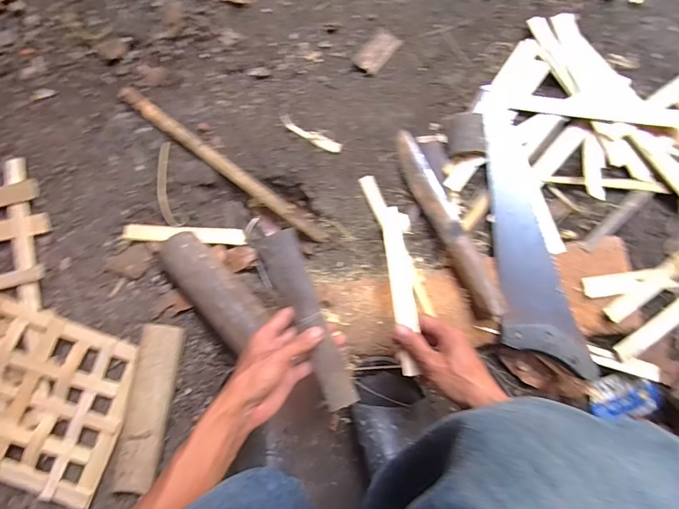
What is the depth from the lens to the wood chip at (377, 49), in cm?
63.5
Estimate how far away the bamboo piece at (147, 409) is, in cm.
57.2
